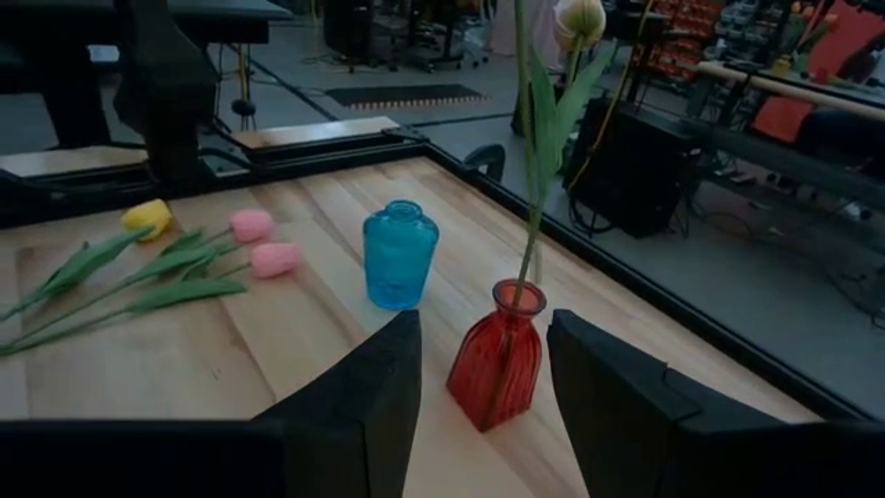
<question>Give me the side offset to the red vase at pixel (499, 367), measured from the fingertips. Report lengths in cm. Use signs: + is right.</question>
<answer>2.6</answer>
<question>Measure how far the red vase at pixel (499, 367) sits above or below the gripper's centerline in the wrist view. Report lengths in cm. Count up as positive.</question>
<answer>-12.9</answer>
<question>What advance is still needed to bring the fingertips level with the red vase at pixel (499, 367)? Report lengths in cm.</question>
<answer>16.7</answer>
